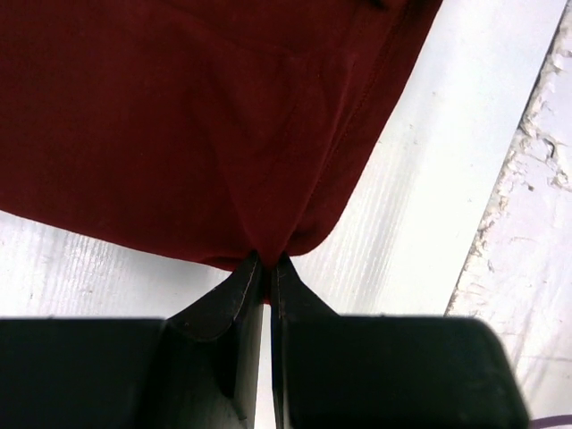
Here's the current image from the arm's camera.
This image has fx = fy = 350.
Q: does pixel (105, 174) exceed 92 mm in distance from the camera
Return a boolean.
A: True
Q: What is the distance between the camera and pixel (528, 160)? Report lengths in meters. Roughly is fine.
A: Roughly 0.26 m.
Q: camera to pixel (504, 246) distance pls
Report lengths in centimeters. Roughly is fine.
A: It's about 27 cm away.
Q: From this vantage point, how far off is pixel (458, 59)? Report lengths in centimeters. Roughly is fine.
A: The depth is 22 cm.
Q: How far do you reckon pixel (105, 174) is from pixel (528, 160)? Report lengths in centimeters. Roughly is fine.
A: About 29 cm apart.
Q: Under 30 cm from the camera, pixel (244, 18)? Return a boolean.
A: True
